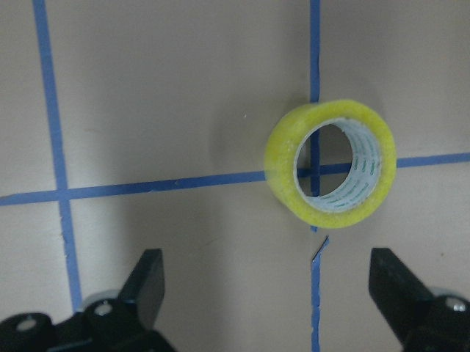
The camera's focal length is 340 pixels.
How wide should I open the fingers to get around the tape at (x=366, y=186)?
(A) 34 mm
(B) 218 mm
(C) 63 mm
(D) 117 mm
D
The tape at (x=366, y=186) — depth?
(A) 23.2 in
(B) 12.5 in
B
